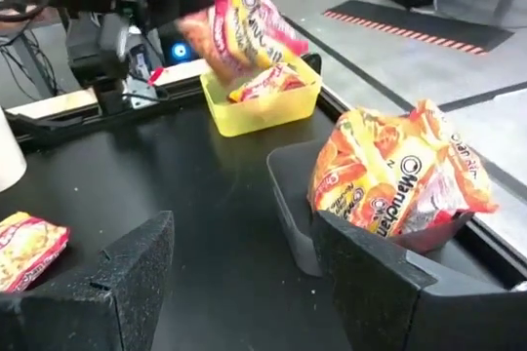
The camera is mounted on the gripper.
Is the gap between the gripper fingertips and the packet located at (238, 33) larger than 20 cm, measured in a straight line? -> Yes.
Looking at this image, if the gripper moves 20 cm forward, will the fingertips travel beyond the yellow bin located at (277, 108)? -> No.
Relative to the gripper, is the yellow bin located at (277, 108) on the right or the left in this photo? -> right
